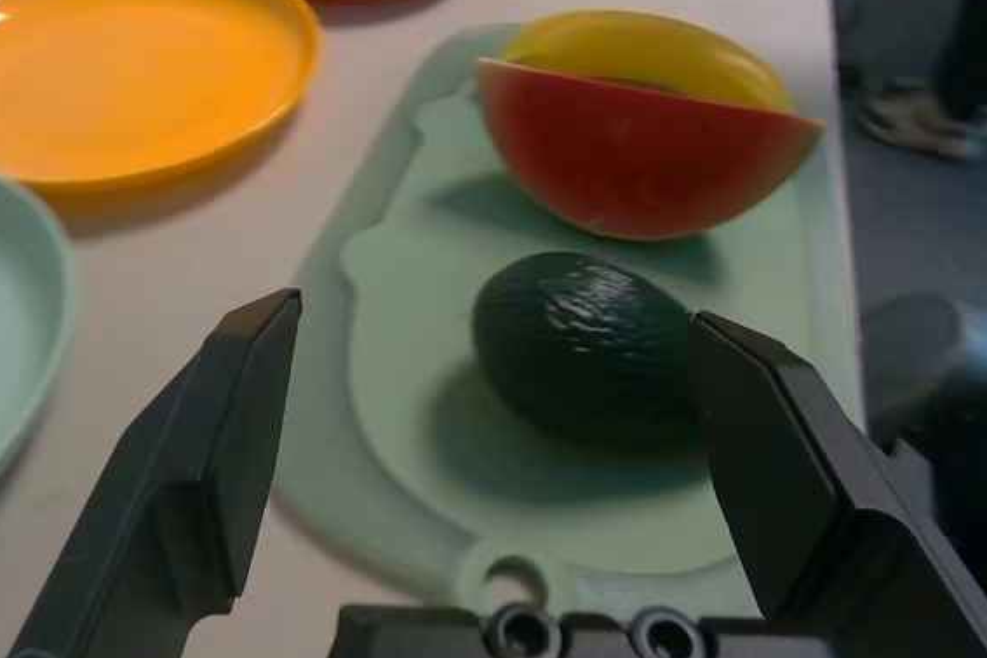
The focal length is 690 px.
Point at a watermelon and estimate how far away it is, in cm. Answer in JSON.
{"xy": [629, 162], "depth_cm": 23.3}
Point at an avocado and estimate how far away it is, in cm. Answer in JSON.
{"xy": [582, 342], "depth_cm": 17.6}
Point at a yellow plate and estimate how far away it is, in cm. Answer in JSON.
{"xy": [114, 68], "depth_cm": 33.9}
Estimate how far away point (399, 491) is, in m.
0.20
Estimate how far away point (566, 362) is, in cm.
17.7
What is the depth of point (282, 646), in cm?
17.7
